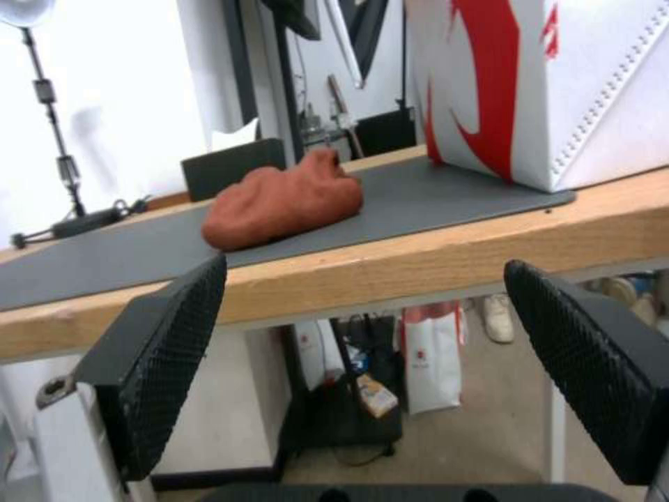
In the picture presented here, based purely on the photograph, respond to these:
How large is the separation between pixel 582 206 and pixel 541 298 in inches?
5.07

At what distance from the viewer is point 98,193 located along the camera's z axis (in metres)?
0.982

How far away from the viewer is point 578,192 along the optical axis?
0.731ft

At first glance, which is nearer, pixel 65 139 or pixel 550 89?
pixel 550 89

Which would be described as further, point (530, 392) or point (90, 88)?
point (530, 392)

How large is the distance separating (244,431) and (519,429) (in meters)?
0.921

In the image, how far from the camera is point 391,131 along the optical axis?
2699mm

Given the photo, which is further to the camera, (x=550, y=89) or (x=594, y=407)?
(x=550, y=89)

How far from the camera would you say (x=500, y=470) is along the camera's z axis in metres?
1.021

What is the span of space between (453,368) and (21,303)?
123.4cm

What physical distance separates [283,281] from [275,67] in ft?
3.885

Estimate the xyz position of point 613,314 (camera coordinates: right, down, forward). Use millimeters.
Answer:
(71, 12, 86)

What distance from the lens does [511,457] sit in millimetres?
1047

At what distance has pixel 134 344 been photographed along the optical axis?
2.94 inches

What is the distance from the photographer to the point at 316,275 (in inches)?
8.17

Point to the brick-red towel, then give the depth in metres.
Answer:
(282,198), 0.281 metres

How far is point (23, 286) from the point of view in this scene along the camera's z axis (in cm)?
35.4

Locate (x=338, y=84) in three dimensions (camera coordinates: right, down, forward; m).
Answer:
(0.027, -1.027, 2.769)
